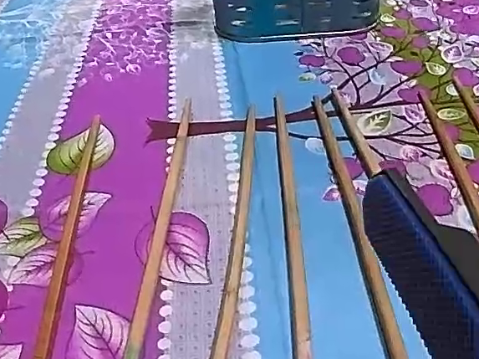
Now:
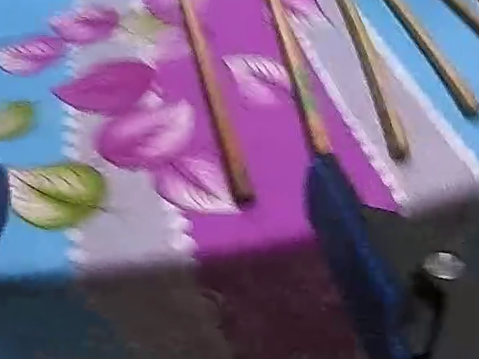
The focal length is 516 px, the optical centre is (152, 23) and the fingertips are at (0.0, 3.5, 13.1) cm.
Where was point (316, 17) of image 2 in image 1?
[195, 264]
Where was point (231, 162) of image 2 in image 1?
out of view
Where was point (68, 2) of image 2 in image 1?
out of view
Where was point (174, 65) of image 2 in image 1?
[28, 295]
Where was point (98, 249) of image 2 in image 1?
out of view
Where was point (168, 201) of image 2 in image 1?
out of view
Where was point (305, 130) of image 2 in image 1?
out of view
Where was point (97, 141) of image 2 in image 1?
out of view
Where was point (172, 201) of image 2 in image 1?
out of view
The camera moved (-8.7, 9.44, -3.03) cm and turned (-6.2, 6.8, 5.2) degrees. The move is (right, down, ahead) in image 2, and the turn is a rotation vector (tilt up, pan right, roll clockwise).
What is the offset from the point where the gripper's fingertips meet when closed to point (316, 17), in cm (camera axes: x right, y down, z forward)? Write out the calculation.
Same point in image 1: (195, 264)
Lens distortion: too large to triangulate
Depth by eye: about 27.1 cm
Right of the camera: about 8.9 cm
Down from the camera: about -0.3 cm
Offset = (right, down, depth) - fingertips = (8.9, -0.3, 27.1) - (0.0, 3.5, 13.1) = (8.9, -3.8, 14.0) cm
Would the fingertips close on that exact spot? no
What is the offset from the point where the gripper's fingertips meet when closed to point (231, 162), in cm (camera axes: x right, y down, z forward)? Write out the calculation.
Same point in image 1: out of view, so can't triangulate
Depth by eye: about 19.4 cm
Right of the camera: about 3.1 cm
Down from the camera: about 5.4 cm
Offset = (right, down, depth) - fingertips = (3.1, 5.4, 19.4) - (0.0, 3.5, 13.1) = (3.1, 1.9, 6.3) cm
Would the fingertips close on that exact spot? no
